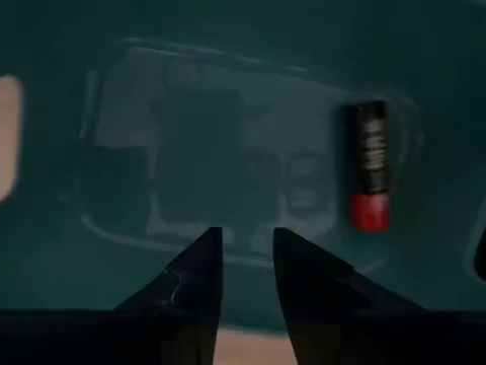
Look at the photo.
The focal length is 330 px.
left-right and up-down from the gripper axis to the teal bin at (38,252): 87 mm to the left / 23 mm down
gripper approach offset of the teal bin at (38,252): 27 mm
